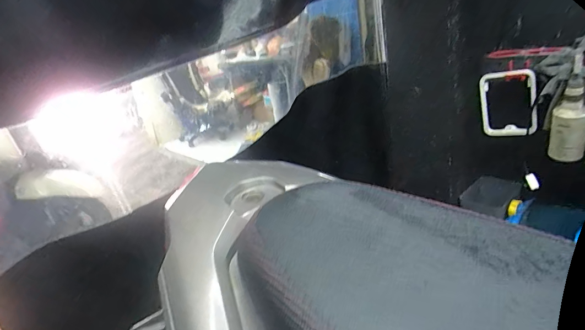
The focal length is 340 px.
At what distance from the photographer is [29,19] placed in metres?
0.658

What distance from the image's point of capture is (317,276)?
238 millimetres

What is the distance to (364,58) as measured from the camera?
2.379m

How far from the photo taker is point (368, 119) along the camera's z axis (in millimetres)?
1296

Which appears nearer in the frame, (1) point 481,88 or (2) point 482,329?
(2) point 482,329

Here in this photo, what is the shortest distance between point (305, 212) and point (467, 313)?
0.470 feet

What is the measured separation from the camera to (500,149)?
1221 mm

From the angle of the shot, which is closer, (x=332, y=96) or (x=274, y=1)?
(x=274, y=1)

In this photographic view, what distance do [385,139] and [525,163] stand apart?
466 mm

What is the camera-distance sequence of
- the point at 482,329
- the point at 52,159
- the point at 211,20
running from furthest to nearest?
the point at 52,159
the point at 211,20
the point at 482,329

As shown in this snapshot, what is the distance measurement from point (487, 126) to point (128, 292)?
1.269 m

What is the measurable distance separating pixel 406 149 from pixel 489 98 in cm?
32.4

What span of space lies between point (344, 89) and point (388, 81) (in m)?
0.159

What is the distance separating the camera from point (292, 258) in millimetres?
255

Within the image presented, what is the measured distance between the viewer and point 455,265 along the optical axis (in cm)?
23.5

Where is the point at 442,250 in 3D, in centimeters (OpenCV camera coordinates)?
(10.9, 6.2, 25.0)

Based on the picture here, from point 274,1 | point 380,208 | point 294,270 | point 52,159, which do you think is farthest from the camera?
point 52,159

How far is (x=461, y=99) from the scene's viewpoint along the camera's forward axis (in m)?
1.235

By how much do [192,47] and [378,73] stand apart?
0.680m

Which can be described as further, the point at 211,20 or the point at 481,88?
the point at 481,88

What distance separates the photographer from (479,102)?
1213mm

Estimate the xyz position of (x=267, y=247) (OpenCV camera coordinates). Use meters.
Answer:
(-0.019, 0.065, 0.269)

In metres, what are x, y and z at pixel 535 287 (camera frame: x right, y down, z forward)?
(0.150, 0.075, 0.211)
